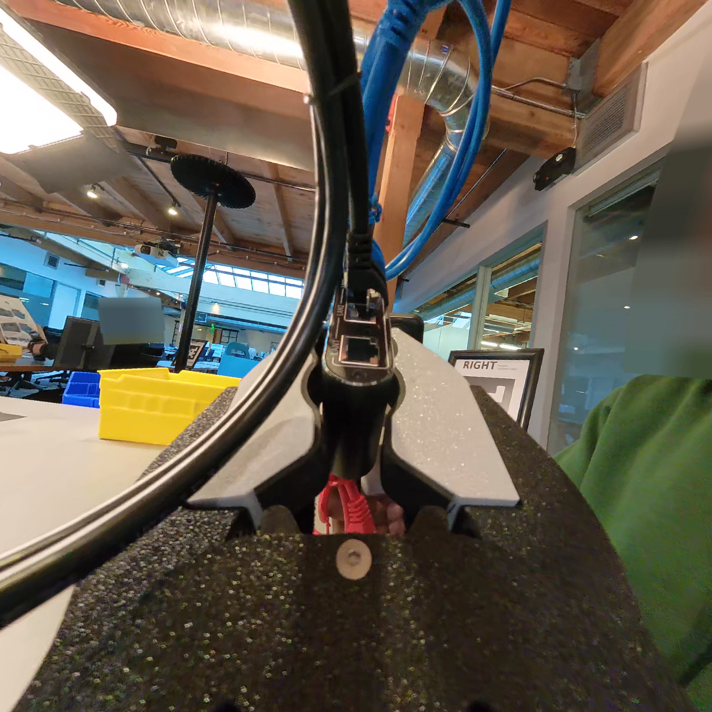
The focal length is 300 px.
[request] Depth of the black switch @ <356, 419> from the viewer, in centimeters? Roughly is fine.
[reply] 10cm
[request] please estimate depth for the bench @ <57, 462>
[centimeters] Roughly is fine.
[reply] 35cm
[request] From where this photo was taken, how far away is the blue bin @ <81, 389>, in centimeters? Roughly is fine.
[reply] 68cm
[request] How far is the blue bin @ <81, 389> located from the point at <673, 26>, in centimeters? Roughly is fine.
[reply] 304cm
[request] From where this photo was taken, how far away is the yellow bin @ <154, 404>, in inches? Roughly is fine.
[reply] 18in
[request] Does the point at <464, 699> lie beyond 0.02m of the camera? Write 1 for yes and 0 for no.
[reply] 1
